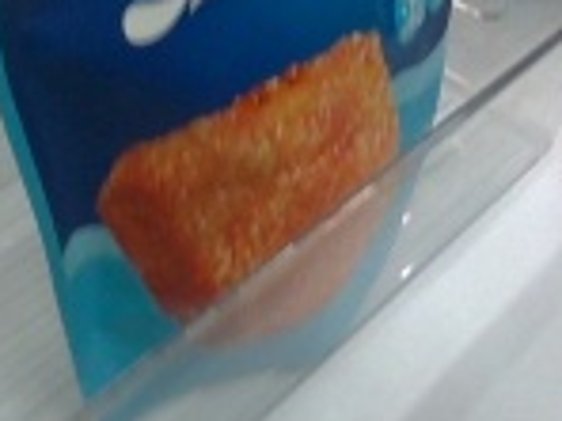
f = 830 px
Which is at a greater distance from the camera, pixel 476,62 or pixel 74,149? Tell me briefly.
In this photo, of pixel 476,62 and pixel 74,149, the more distant one is pixel 476,62.
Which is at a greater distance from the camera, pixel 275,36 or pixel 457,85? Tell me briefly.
In this photo, of pixel 275,36 and pixel 457,85, the more distant one is pixel 457,85.
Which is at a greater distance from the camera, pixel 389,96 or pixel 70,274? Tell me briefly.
In this photo, of pixel 389,96 and pixel 70,274, the more distant one is pixel 389,96.
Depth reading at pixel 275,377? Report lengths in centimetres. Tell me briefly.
From where the picture was taken, pixel 275,377 is about 23.8 centimeters away.
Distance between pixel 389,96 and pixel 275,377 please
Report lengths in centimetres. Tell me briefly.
The estimated distance from pixel 275,377 to pixel 389,96 is 8.7 centimeters.
